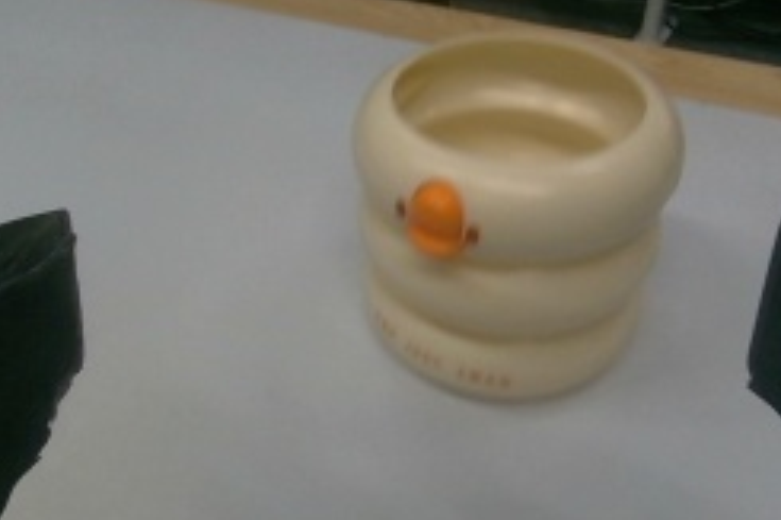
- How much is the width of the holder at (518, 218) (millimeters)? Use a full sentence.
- From the image, the width of the holder at (518, 218) is estimated at 92 millimeters.
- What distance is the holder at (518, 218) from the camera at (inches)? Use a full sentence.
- The camera sees the holder at (518, 218) at a depth of 7.4 inches.
